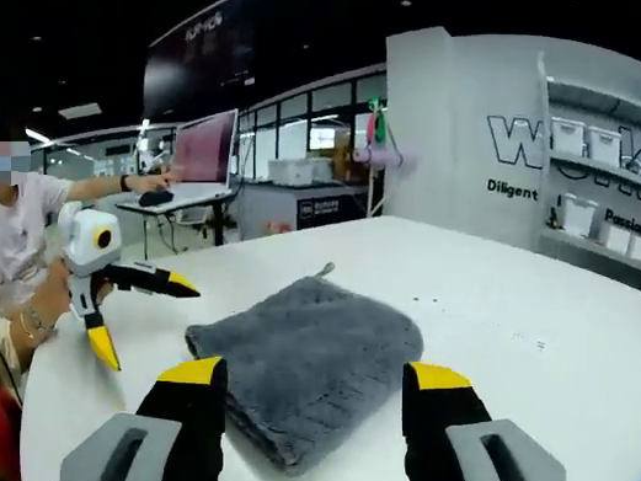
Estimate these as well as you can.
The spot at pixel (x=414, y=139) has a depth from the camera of 2.39m.
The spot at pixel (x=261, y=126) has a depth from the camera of 5.21m.
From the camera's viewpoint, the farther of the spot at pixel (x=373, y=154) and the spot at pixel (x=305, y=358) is the spot at pixel (x=373, y=154).
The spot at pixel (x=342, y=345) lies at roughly 0.20m from the camera.
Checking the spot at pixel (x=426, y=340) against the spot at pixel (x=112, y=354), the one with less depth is the spot at pixel (x=112, y=354).
